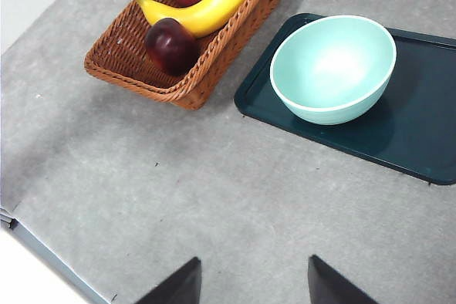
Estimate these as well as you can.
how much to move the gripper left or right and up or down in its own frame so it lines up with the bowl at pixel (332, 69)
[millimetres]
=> Right by 88 mm, then up by 50 mm
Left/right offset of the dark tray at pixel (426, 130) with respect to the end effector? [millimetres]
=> Right by 166 mm
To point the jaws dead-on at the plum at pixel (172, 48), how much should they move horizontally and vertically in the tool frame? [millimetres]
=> Left by 100 mm, then up by 73 mm
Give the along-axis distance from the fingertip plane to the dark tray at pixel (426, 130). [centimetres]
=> About 22.8 cm
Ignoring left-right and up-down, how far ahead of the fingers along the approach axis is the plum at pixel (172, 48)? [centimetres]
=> About 36.2 cm
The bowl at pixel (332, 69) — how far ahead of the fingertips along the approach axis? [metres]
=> About 0.305 m
